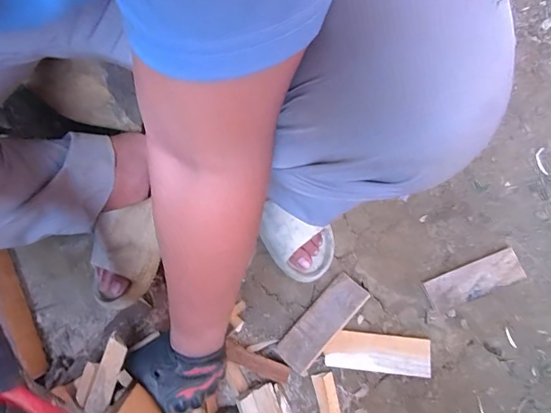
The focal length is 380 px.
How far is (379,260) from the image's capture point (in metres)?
0.686

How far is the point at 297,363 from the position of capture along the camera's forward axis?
0.618 metres

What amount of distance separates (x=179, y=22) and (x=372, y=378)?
2.116 ft

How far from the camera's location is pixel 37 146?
0.511m

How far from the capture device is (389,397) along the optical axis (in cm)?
64.2

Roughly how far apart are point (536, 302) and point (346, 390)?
37.2 cm

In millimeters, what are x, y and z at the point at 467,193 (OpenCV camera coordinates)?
(358, -24, 705)

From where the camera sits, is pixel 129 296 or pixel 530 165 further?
pixel 530 165

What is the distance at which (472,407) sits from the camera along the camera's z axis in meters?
0.643

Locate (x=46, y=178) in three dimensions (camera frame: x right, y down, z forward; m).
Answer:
(-0.308, -0.038, 0.499)

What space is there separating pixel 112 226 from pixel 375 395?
1.695ft

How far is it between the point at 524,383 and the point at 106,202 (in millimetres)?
759

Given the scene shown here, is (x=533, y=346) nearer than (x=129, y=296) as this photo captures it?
No

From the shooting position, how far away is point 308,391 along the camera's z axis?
0.638 metres

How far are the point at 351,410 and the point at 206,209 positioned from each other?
0.537m

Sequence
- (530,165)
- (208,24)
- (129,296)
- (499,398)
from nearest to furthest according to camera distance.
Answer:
(208,24) → (129,296) → (499,398) → (530,165)

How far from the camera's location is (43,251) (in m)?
0.663

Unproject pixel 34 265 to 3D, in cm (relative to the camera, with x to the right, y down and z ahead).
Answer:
(-42.8, 10.4, 65.8)

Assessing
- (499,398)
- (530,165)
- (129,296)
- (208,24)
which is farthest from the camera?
(530,165)

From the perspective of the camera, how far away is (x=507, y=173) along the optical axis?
0.715 meters

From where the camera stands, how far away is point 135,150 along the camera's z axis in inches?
23.80

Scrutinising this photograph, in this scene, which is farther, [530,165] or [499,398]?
[530,165]

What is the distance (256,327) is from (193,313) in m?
0.334
